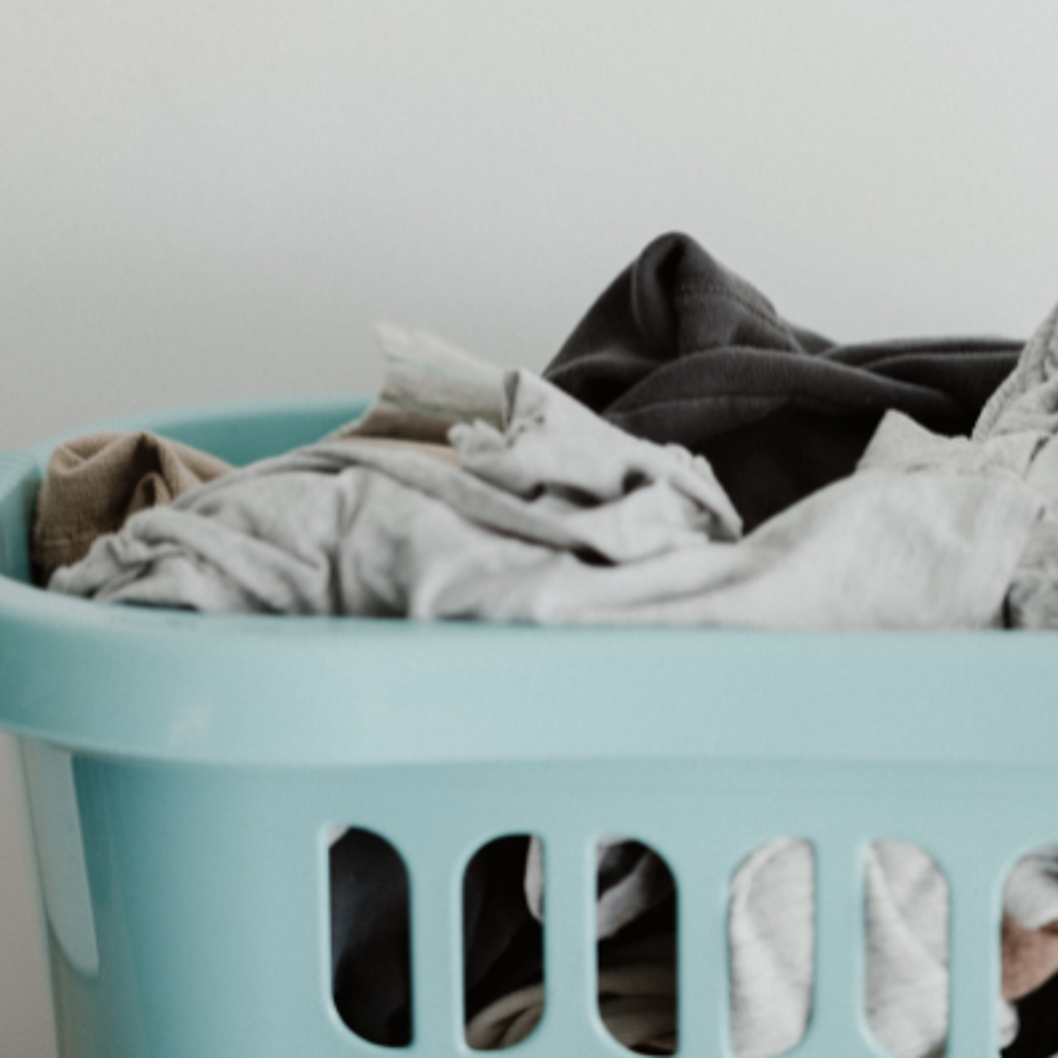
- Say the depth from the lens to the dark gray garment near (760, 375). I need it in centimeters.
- Approximately 81.0 cm.
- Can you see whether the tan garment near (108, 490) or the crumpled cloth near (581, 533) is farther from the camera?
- Probably the tan garment.
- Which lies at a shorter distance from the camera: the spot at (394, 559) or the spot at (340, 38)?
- Looks like the spot at (394, 559).
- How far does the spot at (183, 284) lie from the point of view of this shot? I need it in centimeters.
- Looks like 104.1 cm.
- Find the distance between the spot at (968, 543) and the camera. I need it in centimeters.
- That's 67.7 cm.
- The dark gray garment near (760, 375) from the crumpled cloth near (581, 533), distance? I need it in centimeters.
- 16.2 cm or so.
